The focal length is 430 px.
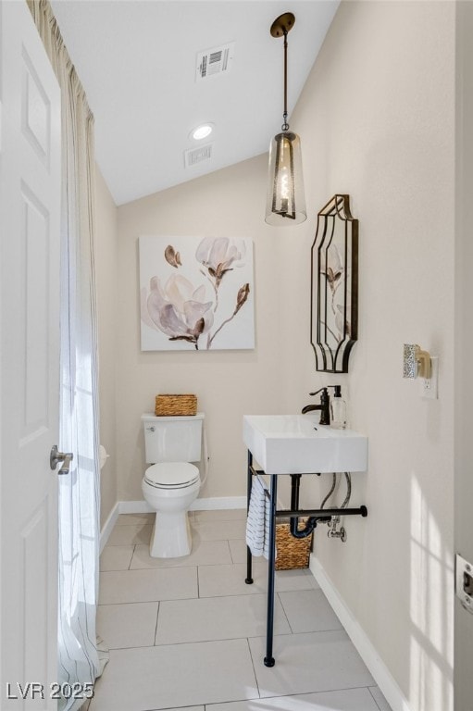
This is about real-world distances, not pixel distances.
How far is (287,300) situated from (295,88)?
4.37ft

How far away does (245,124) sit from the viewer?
2740mm

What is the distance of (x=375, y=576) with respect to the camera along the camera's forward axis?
65.9 inches

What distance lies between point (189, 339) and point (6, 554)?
248 cm

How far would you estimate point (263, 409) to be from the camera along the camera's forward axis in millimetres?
3422

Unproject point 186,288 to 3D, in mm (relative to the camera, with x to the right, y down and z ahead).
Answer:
(-387, -519, 3291)

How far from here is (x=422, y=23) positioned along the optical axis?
134 cm

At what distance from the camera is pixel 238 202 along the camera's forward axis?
335 centimetres

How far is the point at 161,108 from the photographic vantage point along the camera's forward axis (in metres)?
2.24

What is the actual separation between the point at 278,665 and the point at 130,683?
1.90 feet

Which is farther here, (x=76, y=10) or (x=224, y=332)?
(x=224, y=332)

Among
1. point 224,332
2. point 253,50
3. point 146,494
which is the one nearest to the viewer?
point 253,50

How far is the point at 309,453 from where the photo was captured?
1.80 meters

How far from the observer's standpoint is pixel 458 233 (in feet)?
1.88

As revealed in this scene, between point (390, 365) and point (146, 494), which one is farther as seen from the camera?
point (146, 494)

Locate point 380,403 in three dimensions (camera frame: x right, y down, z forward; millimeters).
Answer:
(564, 186, 1662)

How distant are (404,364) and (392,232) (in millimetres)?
527

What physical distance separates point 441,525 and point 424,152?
1.15m

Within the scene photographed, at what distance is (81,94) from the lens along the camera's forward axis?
1861 mm

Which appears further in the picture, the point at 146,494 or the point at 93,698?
the point at 146,494

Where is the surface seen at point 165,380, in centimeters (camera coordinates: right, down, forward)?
(-56, 20, 332)

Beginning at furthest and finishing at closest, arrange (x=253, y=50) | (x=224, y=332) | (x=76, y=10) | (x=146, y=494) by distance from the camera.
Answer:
(x=224, y=332) > (x=146, y=494) > (x=253, y=50) > (x=76, y=10)

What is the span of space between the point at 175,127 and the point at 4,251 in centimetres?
193
